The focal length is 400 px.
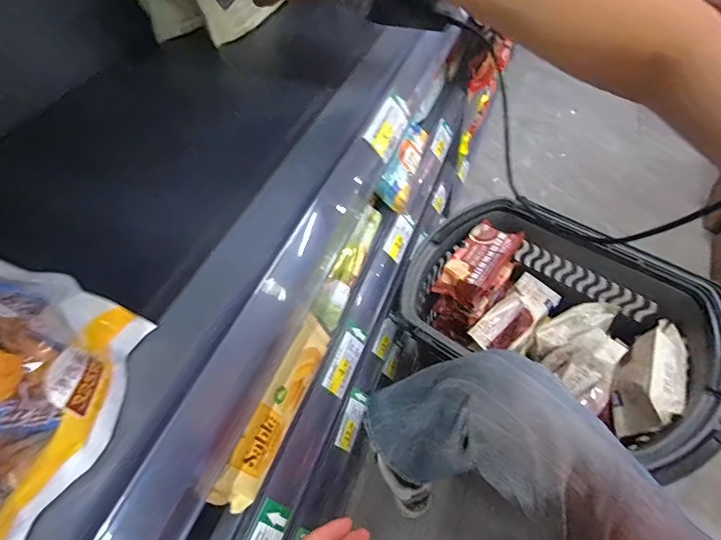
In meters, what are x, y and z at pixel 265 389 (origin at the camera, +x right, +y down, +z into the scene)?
(-0.091, 0.114, 0.382)

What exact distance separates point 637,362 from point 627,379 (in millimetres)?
33

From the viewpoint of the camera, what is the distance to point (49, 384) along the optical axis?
0.620ft

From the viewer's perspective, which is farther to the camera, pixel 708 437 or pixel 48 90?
pixel 708 437

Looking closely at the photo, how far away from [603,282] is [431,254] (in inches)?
12.83

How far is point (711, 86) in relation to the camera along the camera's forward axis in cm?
26.2

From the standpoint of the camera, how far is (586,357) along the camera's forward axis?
664 mm

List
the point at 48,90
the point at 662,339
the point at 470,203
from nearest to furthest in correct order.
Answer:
1. the point at 48,90
2. the point at 662,339
3. the point at 470,203

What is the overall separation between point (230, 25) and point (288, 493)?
23.90 inches

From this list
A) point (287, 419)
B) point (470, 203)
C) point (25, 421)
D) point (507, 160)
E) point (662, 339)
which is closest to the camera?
point (25, 421)

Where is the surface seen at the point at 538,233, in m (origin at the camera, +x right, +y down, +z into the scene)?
(0.341, -0.070, 0.767)

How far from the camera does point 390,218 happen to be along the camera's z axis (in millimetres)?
610

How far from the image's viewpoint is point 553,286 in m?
0.819

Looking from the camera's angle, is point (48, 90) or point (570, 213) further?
point (570, 213)

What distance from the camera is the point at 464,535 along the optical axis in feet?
2.539

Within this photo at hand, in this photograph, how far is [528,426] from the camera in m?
0.416

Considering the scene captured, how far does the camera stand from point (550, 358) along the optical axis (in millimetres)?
703

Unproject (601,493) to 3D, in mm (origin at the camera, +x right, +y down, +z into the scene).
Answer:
(247, 230, 412)

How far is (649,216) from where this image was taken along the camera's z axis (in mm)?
1190

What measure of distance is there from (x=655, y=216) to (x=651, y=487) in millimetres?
1029

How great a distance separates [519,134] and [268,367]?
1.277 metres

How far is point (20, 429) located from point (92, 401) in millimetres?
33

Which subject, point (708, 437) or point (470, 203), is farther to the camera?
point (470, 203)
